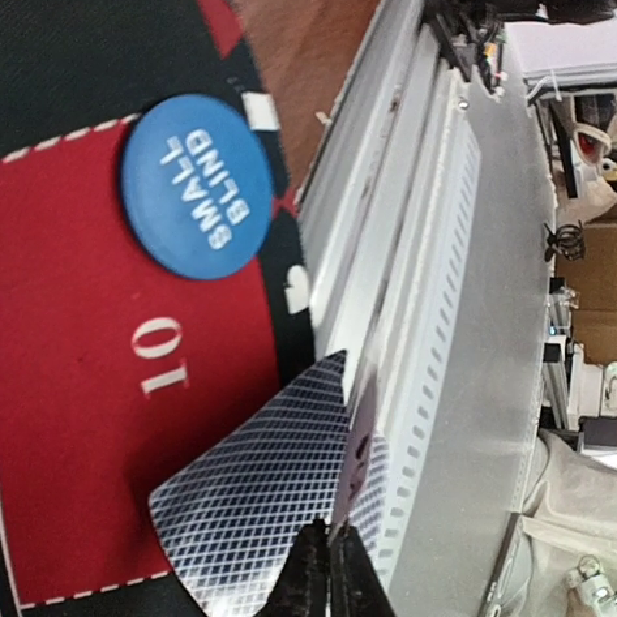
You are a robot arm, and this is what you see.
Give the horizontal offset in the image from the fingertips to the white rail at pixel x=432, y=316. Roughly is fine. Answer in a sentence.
I need to move sideways to line up with the white rail at pixel x=432, y=316, and the move is 5 centimeters to the right.

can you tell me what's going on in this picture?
a wrist camera looks past dark gripper tips at a red and black game mat with a round blue token and a patterned card-like piece, next to pale metal rails and a cluttered work area.

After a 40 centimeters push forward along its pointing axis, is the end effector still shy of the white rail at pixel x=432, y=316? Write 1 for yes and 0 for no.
0

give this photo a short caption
robot gripper by a poker mat

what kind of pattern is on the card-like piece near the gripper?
it has a dark blue and white criss-cross grid pattern.

